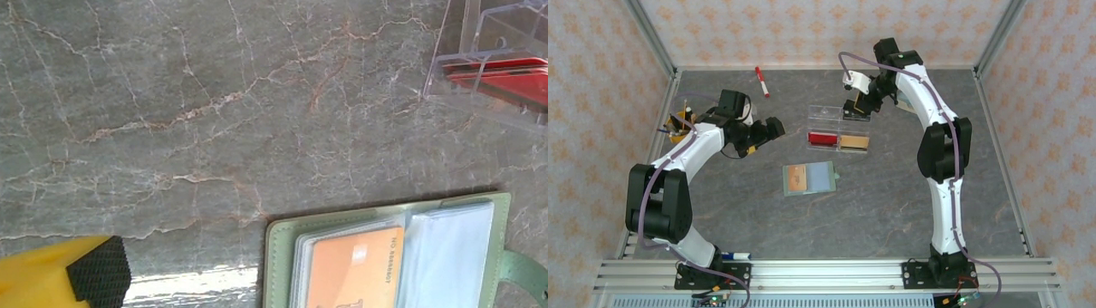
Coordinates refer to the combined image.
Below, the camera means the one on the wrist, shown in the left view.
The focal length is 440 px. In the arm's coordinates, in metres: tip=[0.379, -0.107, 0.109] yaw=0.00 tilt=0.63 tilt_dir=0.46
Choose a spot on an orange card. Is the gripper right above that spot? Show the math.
Orange card: at (346, 296)
Where the gripper would land: (208, 146)
Error right in the image ≈ 0.057 m
Error up in the image ≈ -0.082 m
Image right, in the arm's axes = (cos(yaw), sin(yaw)) = (cos(0.00), sin(0.00)) = (1.000, 0.000)
Image up, in the arm's axes = (-sin(yaw), cos(yaw)) = (0.000, 1.000)
Move = error right · image right + error up · image up = 0.057 · (1.000, 0.000) + (-0.082) · (0.000, 1.000) = (0.057, -0.082) m
Target = tip + move = (0.379, -0.107) + (0.057, -0.082) = (0.436, -0.189) m
Distance to move = √(0.057² + (-0.082)²) = 0.100 m
Lined up (within 0.02 m)? 0.100 ≥ 0.02, so no
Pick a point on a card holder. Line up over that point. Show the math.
Card holder: at (491, 274)
Where the gripper would land: (208, 146)
Error right in the image ≈ 0.167 m
Error up in the image ≈ -0.111 m
Image right, in the arm's axes = (cos(yaw), sin(yaw)) = (cos(0.00), sin(0.00)) = (1.000, 0.000)
Image up, in the arm's axes = (-sin(yaw), cos(yaw)) = (0.000, 1.000)
Move = error right · image right + error up · image up = 0.167 · (1.000, 0.000) + (-0.111) · (0.000, 1.000) = (0.167, -0.111) m
Target = tip + move = (0.379, -0.107) + (0.167, -0.111) = (0.546, -0.218) m
Distance to move = √(0.167² + (-0.111)²) = 0.201 m
Lined up before moving (within 0.02 m)? 0.201 ≥ 0.02, so no
